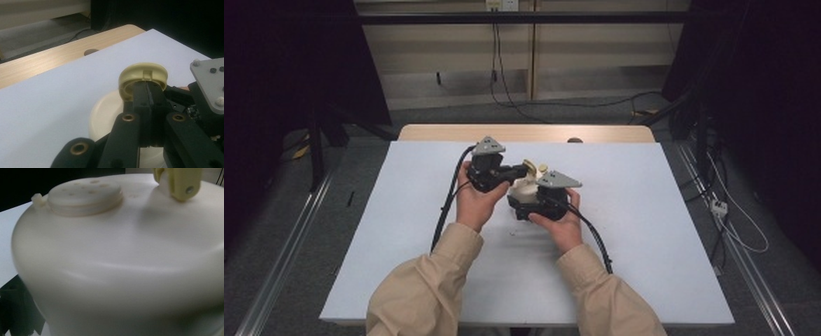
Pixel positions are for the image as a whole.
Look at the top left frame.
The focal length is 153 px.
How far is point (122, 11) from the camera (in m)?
1.100
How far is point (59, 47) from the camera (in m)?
0.408
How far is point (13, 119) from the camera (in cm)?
22.9
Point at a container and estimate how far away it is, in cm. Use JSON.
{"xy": [102, 115], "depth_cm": 12.6}
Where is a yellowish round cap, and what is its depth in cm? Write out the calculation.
Position in the image: (143, 73)
Edge pixels: (118, 87), (167, 71)
Apparent size = sqrt((167 - 118)^2 + (87 - 71)^2) = 52 px
True size ≈ 3.8 cm
Depth = focal length * true size / apparent size = 153 * 3.8 / 52 = 11.2 cm
